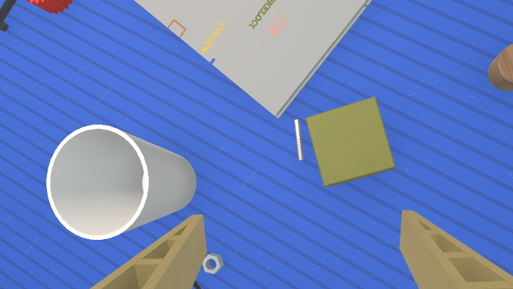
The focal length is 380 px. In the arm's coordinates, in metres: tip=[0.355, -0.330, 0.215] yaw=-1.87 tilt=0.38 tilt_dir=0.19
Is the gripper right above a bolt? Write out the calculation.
Bolt: pixel (1, 16)
Spot straight below the gripper: (340, 205)
Error right in the image ~ -0.343 m
Error up in the image ~ 0.198 m
Image right, in the arm's axes = (cos(yaw), sin(yaw)) = (cos(-1.87), sin(-1.87)) = (-0.295, -0.956)
Image up, in the arm's axes = (-sin(yaw), cos(yaw)) = (0.956, -0.295)
Move = error right * image right + error up * image up = -0.343 * (-0.295, -0.956) + 0.198 * (0.956, -0.295) = (0.290, 0.269) m
New position = tip + move = (0.355, -0.330) + (0.290, 0.269) = (0.645, -0.061) m
Distance to move = sqrt(0.290**2 + 0.269**2) = 0.396 m
Lined up (within 0.02 m)? 0.396 >= 0.02, so no
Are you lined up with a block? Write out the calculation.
Block: pixel (350, 142)
Spot straight below the gripper: (340, 205)
Error right in the image ~ 0.012 m
Error up in the image ~ 0.050 m
Image right, in the arm's axes = (cos(yaw), sin(yaw)) = (cos(-1.87), sin(-1.87)) = (-0.295, -0.956)
Image up, in the arm's axes = (-sin(yaw), cos(yaw)) = (0.956, -0.295)
Move = error right * image right + error up * image up = 0.012 * (-0.295, -0.956) + 0.050 * (0.956, -0.295) = (0.044, -0.026) m
New position = tip + move = (0.355, -0.330) + (0.044, -0.026) = (0.399, -0.356) m
Distance to move = sqrt(0.044**2 + (-0.026)**2) = 0.051 m
Lined up (within 0.02 m)? 0.051 >= 0.02, so no
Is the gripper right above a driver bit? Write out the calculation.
Driver bit: pixel (298, 139)
Spot straight below the gripper: (340, 205)
Error right in the image ~ -0.036 m
Error up in the image ~ 0.059 m
Image right, in the arm's axes = (cos(yaw), sin(yaw)) = (cos(-1.87), sin(-1.87)) = (-0.295, -0.956)
Image up, in the arm's axes = (-sin(yaw), cos(yaw)) = (0.956, -0.295)
Move = error right * image right + error up * image up = -0.036 * (-0.295, -0.956) + 0.059 * (0.956, -0.295) = (0.067, 0.017) m
New position = tip + move = (0.355, -0.330) + (0.067, 0.017) = (0.422, -0.313) m
Distance to move = sqrt(0.067**2 + 0.017**2) = 0.069 m
Lined up (within 0.02 m)? 0.069 >= 0.02, so no
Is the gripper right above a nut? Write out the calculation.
Nut: pixel (208, 267)
Spot straight below the gripper: (340, 205)
Error right in the image ~ -0.123 m
Error up in the image ~ -0.056 m
Image right, in the arm's axes = (cos(yaw), sin(yaw)) = (cos(-1.87), sin(-1.87)) = (-0.295, -0.956)
Image up, in the arm's axes = (-sin(yaw), cos(yaw)) = (0.956, -0.295)
Move = error right * image right + error up * image up = -0.123 * (-0.295, -0.956) + (-0.056) * (0.956, -0.295) = (-0.017, 0.134) m
New position = tip + move = (0.355, -0.330) + (-0.017, 0.134) = (0.338, -0.196) m
Distance to move = sqrt((-0.017)**2 + 0.134**2) = 0.135 m
Lined up (within 0.02 m)? 0.135 >= 0.02, so no
